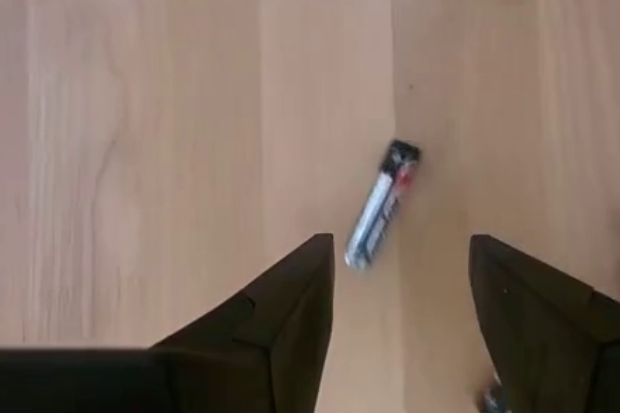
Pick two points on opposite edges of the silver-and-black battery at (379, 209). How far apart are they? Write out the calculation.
Real size ≈ 4.6 cm
Opposite edges: (355, 269), (408, 143)
Apparent size = √((408 - 355)² + (269 - 143)²) = 137 px
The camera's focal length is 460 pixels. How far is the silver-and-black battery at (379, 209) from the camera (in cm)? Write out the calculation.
Distance = focal length · real size / apparent size = 460 · 4.6 / 137 = 15.4 cm
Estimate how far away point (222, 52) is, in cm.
16.5
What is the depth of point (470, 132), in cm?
15.0
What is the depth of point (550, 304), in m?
0.073
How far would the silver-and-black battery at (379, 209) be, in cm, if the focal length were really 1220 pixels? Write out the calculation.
Distance = focal length · real size / apparent size = 1220 · 4.6 / 137 = 41.0 cm
